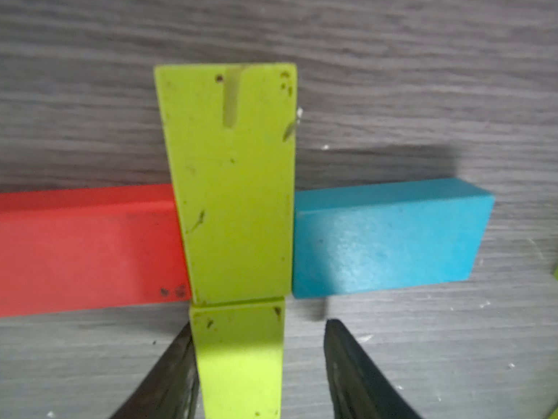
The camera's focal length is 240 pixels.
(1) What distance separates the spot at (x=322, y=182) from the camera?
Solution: 7.7 centimetres.
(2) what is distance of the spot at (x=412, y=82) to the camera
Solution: 6.9 centimetres.
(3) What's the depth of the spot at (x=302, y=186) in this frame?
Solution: 7.8 centimetres.
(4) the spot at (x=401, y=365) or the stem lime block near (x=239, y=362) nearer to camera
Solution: The stem lime block near (x=239, y=362).
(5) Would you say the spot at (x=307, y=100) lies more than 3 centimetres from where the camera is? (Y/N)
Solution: Y.
